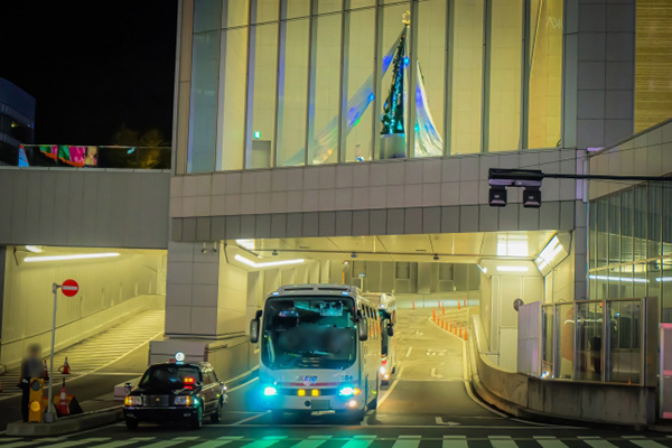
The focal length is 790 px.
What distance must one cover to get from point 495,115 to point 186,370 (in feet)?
46.6

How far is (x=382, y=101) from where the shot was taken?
98.7 ft

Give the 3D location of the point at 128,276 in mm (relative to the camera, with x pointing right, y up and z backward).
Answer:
(-13206, -3310, -49938)

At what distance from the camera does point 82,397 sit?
27.1 m

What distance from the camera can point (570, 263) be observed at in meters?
26.3

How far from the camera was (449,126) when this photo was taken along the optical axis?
28.4m

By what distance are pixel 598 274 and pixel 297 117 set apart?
13686mm

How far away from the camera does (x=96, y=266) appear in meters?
43.9

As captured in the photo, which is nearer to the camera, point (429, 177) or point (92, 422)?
point (92, 422)

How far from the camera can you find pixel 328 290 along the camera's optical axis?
66.0 ft

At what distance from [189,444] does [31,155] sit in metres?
24.1

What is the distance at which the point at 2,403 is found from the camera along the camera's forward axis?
24.8 metres

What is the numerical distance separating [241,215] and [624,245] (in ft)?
50.6

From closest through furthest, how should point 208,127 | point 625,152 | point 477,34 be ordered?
1. point 625,152
2. point 477,34
3. point 208,127

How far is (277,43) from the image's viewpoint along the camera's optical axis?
32.6m

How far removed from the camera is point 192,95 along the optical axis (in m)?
33.3

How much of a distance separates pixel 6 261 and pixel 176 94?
10534mm

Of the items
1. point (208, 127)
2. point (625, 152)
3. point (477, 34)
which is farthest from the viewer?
point (208, 127)

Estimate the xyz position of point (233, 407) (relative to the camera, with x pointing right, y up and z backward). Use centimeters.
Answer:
(-326, -582, -2497)

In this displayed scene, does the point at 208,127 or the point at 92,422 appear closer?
the point at 92,422

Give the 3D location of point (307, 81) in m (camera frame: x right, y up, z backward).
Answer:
(-1.14, 5.70, -31.38)

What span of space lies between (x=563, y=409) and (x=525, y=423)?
1.20 metres

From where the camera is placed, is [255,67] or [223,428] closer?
[223,428]
